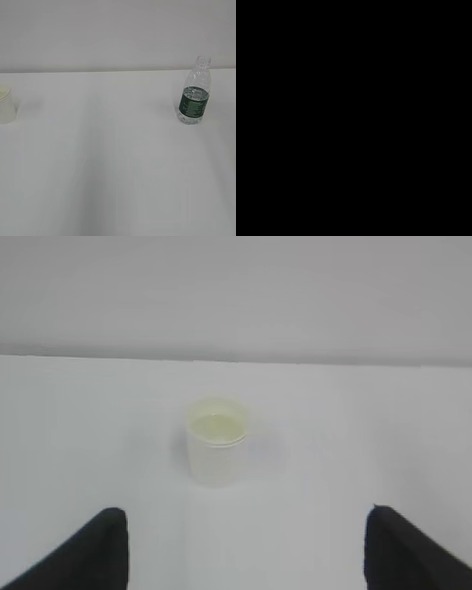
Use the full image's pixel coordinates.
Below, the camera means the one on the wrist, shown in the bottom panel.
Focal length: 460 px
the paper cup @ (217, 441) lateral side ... left
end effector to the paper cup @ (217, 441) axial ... 12.8 in
